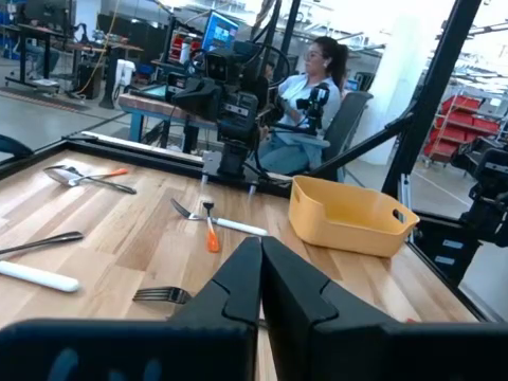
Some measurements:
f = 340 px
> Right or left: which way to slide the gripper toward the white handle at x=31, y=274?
left
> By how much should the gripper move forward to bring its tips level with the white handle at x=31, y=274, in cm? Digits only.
20.0
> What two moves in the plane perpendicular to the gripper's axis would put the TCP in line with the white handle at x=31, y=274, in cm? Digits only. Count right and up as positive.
-21.5, -14.1
